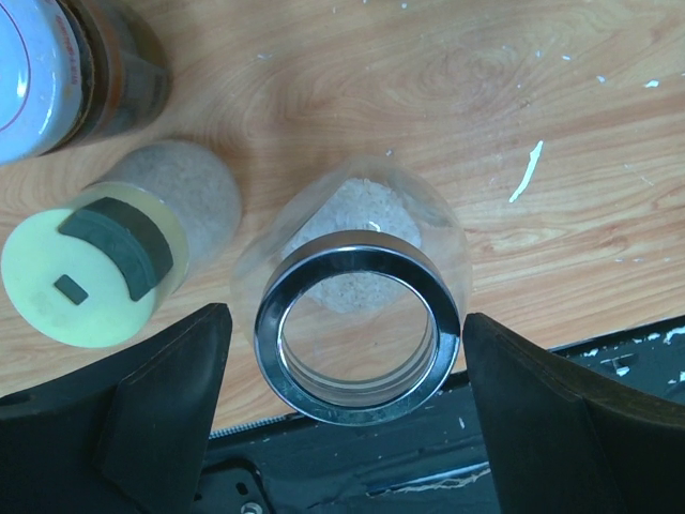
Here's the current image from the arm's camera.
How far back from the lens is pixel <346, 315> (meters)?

approx. 0.262 m

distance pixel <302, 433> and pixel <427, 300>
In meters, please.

approx. 0.185 m

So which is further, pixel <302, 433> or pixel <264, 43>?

pixel <302, 433>

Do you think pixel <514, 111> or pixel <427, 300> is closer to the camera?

pixel <427, 300>

